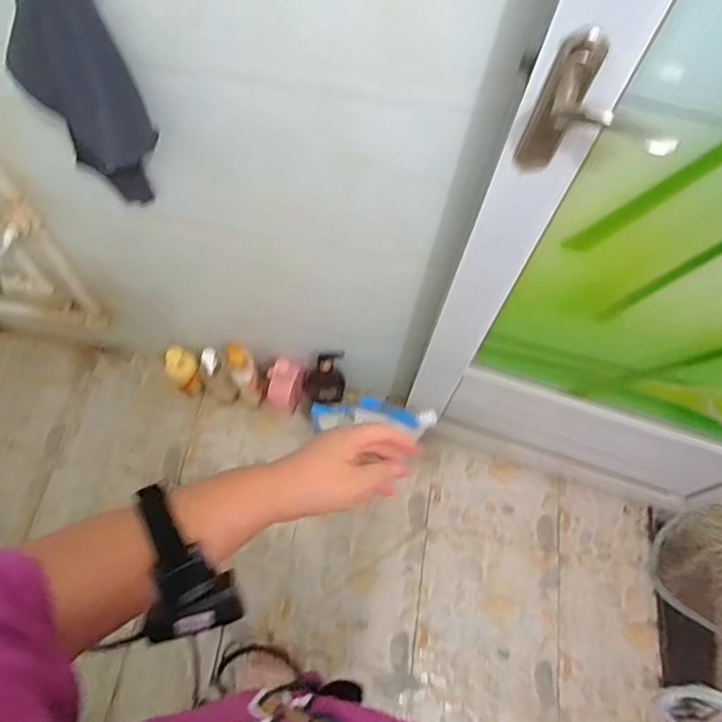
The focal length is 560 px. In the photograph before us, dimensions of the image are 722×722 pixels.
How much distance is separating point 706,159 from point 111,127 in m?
0.659

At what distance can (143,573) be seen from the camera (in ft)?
1.151

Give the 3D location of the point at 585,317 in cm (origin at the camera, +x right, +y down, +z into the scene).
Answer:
(33.3, -6.7, 84.8)

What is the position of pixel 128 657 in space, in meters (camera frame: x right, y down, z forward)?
(-0.490, 0.620, 1.165)

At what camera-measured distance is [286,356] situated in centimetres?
131.0

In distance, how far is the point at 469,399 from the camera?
1.399 metres

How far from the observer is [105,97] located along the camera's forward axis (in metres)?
0.636

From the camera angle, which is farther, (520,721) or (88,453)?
(88,453)

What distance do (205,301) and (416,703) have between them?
0.957 metres

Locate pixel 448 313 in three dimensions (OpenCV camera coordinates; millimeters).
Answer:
(140, -78, 905)

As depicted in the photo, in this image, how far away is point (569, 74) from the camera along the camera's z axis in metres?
0.496

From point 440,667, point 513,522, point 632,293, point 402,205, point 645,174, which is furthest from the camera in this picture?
point 513,522

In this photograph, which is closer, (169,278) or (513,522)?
(169,278)

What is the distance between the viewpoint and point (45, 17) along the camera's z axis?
55.0 centimetres

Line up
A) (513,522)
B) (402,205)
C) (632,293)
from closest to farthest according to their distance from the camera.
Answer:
(632,293)
(402,205)
(513,522)

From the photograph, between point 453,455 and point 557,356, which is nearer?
point 557,356

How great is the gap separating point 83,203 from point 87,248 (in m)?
0.132

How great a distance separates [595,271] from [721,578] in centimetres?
45.1

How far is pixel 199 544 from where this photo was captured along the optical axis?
37.0cm

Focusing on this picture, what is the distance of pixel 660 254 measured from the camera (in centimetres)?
68.3

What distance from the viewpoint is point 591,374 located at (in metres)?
0.958

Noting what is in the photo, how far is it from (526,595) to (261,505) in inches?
42.25

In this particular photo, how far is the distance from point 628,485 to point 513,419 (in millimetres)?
284
